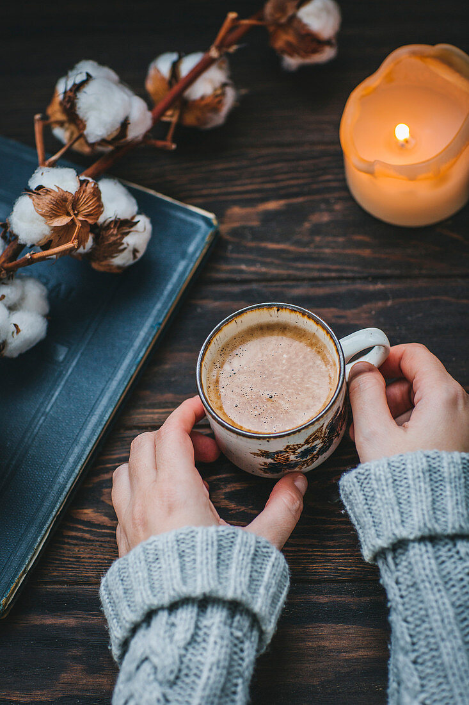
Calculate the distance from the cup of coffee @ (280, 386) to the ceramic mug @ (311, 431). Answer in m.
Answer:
0.042 m.
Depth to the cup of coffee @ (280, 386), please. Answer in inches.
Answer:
17.6 in.
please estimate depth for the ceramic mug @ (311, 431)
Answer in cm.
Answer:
41.5 cm.
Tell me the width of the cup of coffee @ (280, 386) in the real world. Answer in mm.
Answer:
93 mm.
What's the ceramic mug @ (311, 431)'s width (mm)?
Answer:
90 mm.
